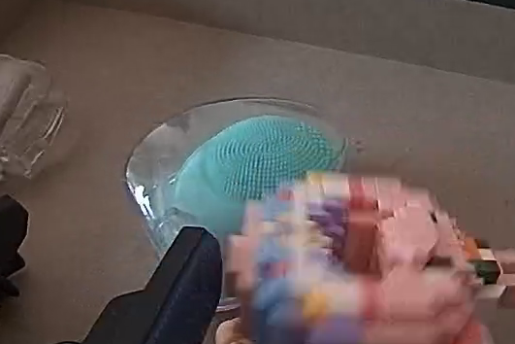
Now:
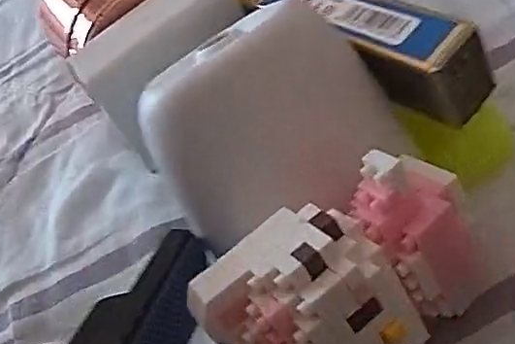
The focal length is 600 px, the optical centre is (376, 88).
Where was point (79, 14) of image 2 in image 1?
out of view
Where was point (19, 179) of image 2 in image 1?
out of view
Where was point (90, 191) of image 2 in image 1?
out of view
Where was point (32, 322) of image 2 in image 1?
out of view
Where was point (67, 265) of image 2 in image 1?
out of view
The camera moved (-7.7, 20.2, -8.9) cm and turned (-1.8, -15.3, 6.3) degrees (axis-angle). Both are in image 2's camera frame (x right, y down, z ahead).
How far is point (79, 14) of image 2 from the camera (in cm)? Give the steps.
Match in image 1: out of view, so can't triangulate
Estimated depth ≈ 16.6 cm
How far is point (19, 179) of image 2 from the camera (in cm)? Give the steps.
Match in image 1: out of view, so can't triangulate
Estimated depth ≈ 17.6 cm
